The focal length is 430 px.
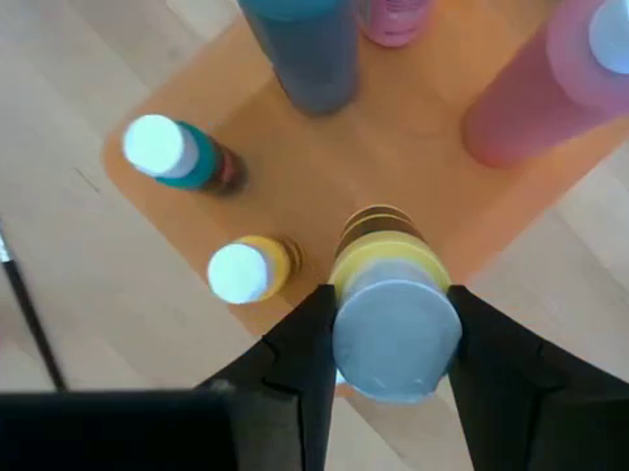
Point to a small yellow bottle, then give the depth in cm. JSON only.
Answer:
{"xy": [248, 270], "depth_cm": 19.1}

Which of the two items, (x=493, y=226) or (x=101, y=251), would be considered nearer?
(x=493, y=226)

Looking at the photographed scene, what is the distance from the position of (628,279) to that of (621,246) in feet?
0.074

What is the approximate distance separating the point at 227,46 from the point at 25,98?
5.70 inches

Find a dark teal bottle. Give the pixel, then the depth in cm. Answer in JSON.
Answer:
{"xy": [309, 52], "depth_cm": 18.6}

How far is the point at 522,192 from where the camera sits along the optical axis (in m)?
0.275

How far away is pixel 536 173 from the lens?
27.3 centimetres

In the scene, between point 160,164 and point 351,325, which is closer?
point 351,325

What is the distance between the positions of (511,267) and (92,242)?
28.7 centimetres

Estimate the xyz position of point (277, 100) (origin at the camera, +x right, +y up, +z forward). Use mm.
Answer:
(-25, 92, 292)

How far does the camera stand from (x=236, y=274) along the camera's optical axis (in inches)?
7.56

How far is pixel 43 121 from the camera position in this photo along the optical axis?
0.309 meters

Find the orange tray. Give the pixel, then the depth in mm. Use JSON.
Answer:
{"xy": [434, 196], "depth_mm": 281}

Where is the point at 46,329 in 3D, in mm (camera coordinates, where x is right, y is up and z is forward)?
(-184, -65, 311)

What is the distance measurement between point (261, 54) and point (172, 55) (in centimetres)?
6.1

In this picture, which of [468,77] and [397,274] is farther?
[468,77]

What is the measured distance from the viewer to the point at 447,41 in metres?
0.279

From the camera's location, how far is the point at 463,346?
85 millimetres

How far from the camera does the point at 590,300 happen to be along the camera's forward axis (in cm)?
27.1

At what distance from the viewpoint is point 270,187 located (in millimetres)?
293

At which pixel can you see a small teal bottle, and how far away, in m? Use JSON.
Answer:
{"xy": [178, 155], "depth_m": 0.195}

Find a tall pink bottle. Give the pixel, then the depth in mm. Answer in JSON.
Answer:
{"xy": [586, 79], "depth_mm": 140}
